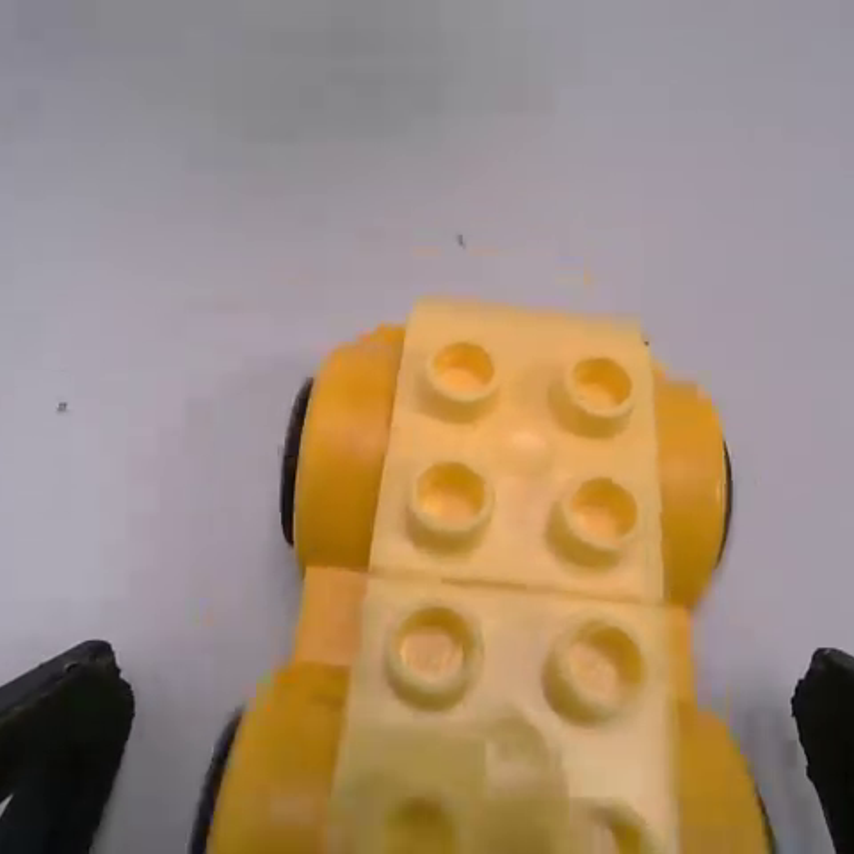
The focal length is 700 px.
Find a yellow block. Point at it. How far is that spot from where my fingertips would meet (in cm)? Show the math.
Where the fingertips would meet: pixel (460, 685), depth ≈ 9.5 cm
Yellow block: pixel (518, 475), depth ≈ 7.8 cm
Forward = object depth - fingertip depth = 7.8 - 9.5 = -1.7 cm
Right of the fingertips ≈ 0.6 cm
Down from the fingertips ≈ -3.0 cm
Distance = √(forward² + right² + down²) = √((-1.7)² + 0.6² + (-3.0)²) = 3.5 cm
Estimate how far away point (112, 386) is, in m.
0.12
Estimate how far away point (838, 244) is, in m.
0.16
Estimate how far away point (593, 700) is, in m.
0.07
